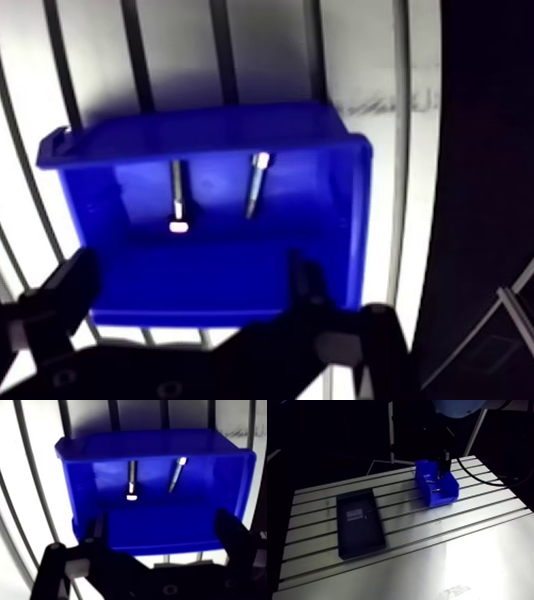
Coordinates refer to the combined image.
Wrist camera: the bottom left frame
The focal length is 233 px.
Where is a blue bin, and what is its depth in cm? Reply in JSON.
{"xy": [151, 445], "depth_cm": 19.1}
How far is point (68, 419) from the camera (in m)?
0.230
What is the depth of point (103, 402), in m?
0.216
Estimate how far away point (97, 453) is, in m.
0.181
